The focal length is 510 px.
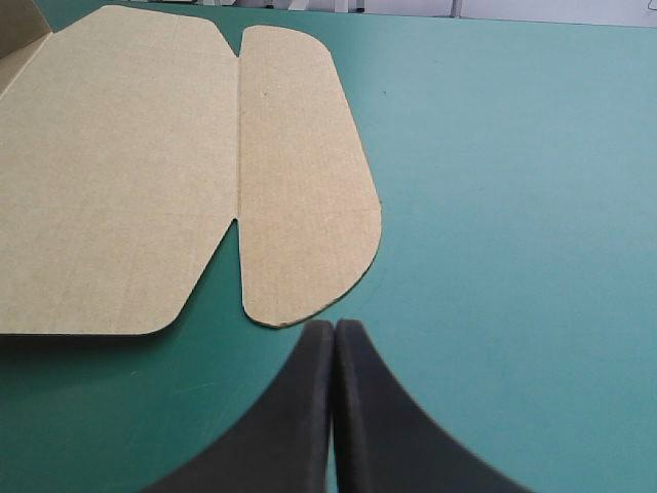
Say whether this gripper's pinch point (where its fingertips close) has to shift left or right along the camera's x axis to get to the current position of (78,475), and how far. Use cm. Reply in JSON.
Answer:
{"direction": "left", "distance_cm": 10.6}

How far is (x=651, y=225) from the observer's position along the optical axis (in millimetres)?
335

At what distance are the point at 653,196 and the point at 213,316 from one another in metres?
0.310

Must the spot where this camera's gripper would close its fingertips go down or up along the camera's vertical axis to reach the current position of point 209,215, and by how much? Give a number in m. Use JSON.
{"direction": "up", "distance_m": 0.037}

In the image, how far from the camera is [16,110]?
1.356 feet

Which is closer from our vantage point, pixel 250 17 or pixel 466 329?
pixel 466 329

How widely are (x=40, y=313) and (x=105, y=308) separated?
0.102ft

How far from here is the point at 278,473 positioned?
6.2cm

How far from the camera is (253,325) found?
0.274 metres

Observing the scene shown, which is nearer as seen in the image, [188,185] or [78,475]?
[78,475]

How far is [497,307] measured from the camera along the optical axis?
0.283 meters

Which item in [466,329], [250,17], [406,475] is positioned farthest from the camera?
[250,17]

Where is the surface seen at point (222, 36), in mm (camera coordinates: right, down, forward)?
(-121, -214, 587)

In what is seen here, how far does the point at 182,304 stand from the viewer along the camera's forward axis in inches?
10.94

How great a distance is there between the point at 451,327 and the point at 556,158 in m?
0.195

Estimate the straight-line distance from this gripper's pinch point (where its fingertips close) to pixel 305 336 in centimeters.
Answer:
1.8

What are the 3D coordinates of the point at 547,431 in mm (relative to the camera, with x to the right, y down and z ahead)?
(99, 94, 229)

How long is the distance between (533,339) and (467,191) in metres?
0.128

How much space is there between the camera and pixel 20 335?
258 mm

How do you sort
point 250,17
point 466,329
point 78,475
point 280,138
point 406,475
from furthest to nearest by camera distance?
1. point 250,17
2. point 280,138
3. point 466,329
4. point 78,475
5. point 406,475

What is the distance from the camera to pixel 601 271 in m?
0.304

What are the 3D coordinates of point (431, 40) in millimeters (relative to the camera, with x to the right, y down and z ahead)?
(118, -206, 577)

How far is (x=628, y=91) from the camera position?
47.9 centimetres

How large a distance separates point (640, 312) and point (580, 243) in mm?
56

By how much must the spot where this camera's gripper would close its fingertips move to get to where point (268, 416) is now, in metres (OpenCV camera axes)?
(-0.010, -0.002, -0.044)

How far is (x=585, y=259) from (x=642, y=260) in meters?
0.034

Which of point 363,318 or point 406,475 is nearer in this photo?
point 406,475
